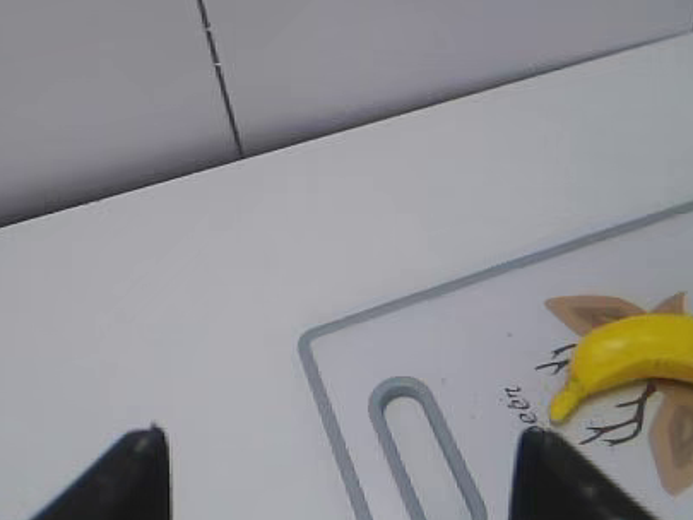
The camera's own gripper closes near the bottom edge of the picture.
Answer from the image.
the cutting board at (430, 380) separation from fingertips ... 16.0 inches
